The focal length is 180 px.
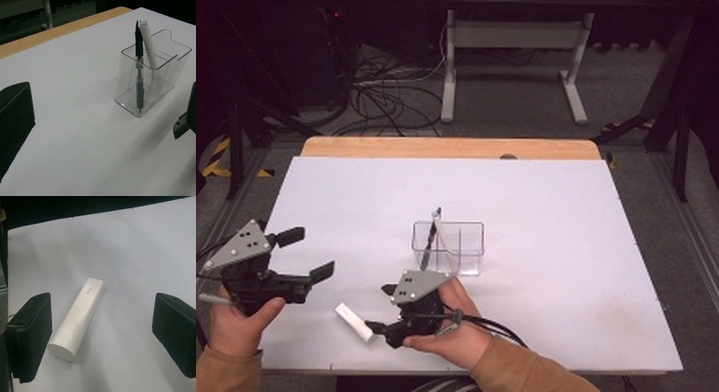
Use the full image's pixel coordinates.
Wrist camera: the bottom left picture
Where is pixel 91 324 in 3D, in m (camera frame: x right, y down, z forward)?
(-0.007, 0.031, 0.182)

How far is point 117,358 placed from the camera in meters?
0.159

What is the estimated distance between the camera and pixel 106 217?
341mm

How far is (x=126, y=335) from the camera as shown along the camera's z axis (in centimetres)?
17.5

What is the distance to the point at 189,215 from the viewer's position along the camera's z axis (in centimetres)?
34.8

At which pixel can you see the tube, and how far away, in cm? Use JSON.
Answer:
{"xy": [77, 319], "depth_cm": 16.0}

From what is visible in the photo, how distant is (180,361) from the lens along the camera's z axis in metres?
0.082

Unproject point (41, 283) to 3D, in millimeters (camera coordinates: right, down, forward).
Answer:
(-72, -13, 220)

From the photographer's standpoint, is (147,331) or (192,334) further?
(147,331)

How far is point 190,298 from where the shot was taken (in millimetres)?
208

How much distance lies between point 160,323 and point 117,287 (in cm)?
12.3

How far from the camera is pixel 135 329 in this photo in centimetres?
17.9

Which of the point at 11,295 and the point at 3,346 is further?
the point at 11,295

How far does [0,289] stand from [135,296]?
1.124 m

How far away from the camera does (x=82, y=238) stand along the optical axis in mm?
291

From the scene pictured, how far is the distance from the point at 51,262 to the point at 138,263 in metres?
0.121

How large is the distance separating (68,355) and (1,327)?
939 mm

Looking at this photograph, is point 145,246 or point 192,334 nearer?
point 192,334
